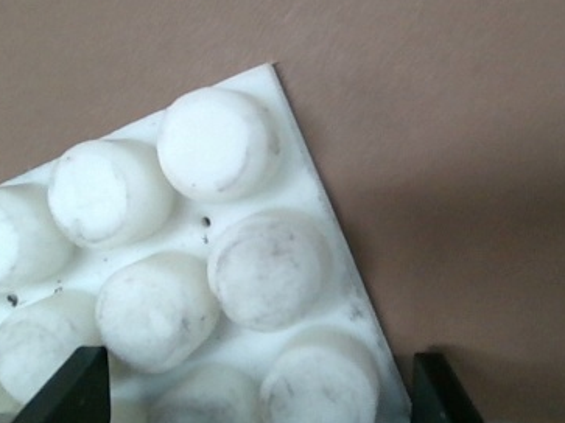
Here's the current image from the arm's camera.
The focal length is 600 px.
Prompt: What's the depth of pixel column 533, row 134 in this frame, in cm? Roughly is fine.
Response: 14cm

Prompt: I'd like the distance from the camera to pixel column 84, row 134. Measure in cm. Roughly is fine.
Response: 17cm

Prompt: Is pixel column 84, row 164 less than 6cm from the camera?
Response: no

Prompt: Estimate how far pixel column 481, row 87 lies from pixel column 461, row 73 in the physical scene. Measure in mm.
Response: 6mm

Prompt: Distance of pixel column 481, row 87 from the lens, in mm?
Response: 140mm

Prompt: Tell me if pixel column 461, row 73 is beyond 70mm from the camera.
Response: yes

